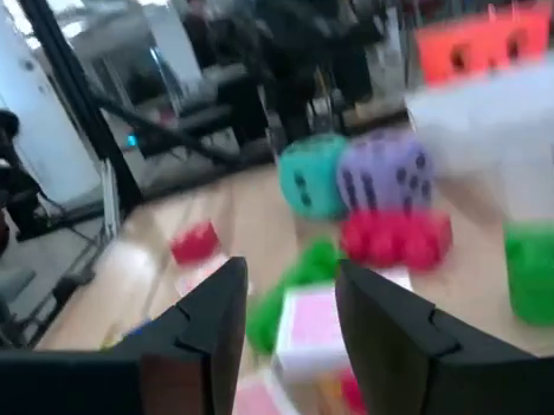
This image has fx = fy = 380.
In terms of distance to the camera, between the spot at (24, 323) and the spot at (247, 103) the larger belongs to the spot at (247, 103).
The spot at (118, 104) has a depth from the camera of 74.1 cm.
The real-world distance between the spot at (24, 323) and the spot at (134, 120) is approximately 44.5 cm.
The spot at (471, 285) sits 31.7 cm from the camera.
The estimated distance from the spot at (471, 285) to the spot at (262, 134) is 95.1 cm.
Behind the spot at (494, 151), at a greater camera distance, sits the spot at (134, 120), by 32.6 cm.
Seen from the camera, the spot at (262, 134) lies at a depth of 120.0 cm.
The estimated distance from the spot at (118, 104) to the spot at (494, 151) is 64.5 cm.
